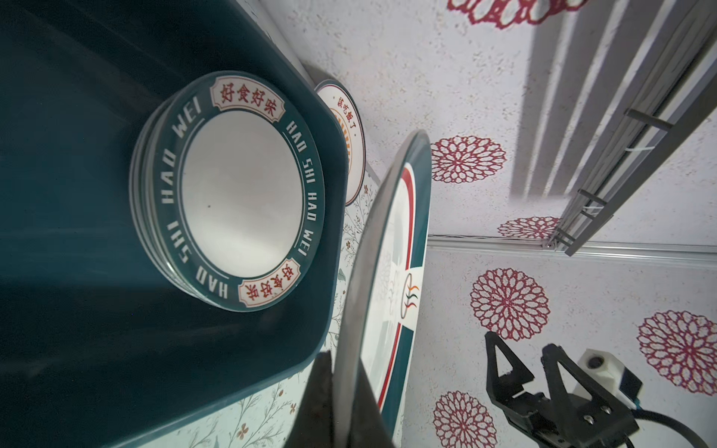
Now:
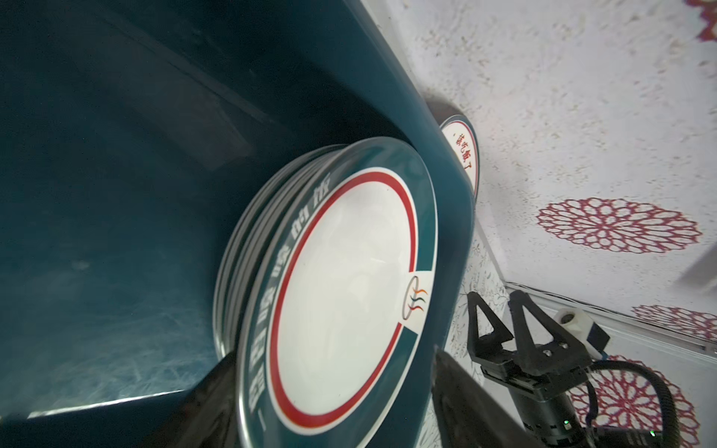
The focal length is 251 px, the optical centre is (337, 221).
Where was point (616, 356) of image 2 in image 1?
[496, 268]
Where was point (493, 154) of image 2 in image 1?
[370, 114]
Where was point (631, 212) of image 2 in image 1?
[466, 145]
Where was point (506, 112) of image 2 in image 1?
[366, 75]
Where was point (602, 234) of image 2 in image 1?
[458, 169]
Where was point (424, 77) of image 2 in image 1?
[300, 51]
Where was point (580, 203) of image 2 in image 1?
[437, 145]
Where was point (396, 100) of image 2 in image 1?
[251, 36]
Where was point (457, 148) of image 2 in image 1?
[340, 109]
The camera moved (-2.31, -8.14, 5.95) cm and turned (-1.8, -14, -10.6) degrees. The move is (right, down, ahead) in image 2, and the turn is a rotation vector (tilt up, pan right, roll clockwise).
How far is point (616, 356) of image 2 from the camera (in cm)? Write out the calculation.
In image 1: (496, 268)
Lens distortion: small, but non-square pixels can throw off triangulation
Estimated depth ≈ 64.3 cm
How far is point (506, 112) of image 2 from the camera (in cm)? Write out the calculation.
In image 1: (366, 75)
Lens distortion: small, but non-square pixels can throw off triangulation
Estimated depth ≈ 28.7 cm
